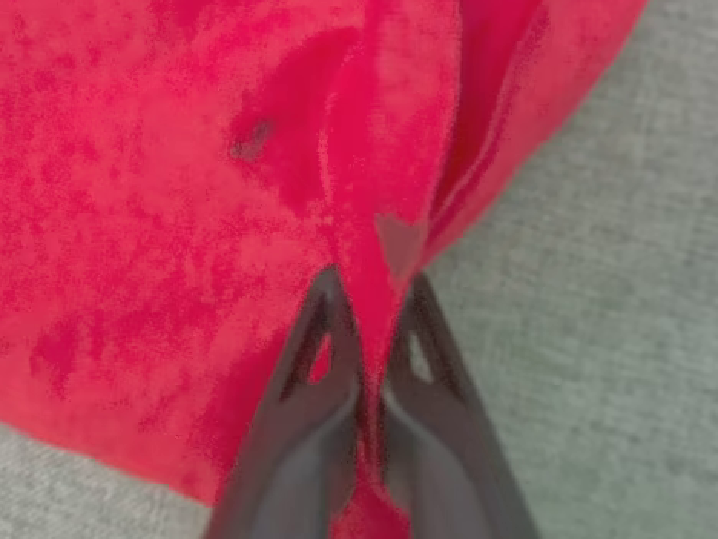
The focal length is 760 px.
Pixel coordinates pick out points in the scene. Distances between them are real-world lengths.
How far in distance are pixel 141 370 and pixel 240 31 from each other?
49 mm

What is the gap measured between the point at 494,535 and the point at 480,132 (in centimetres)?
5.3

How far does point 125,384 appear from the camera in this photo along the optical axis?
0.105m

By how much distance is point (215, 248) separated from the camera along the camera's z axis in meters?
0.102

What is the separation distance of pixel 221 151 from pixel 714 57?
7.0 cm

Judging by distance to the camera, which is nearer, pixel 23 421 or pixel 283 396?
pixel 283 396

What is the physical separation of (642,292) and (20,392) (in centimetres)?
9.0

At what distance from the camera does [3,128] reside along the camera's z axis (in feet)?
0.344

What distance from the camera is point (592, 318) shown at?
0.349 ft

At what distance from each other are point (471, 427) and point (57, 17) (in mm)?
78

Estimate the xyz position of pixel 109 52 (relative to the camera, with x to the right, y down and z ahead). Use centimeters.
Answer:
(-3.5, -3.0, 10.2)

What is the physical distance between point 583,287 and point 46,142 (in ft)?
0.258

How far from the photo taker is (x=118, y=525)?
11.4 centimetres

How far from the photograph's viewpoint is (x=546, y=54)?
0.322 feet

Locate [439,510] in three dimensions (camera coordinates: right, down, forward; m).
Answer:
(0.007, 0.022, 0.069)

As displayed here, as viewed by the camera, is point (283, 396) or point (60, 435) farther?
point (60, 435)

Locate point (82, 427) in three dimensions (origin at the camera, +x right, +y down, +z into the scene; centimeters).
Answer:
(-4.0, 2.2, 10.7)

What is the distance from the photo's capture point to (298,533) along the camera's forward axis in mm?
67

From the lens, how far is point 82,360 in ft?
0.345

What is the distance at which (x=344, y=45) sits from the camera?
0.325 feet
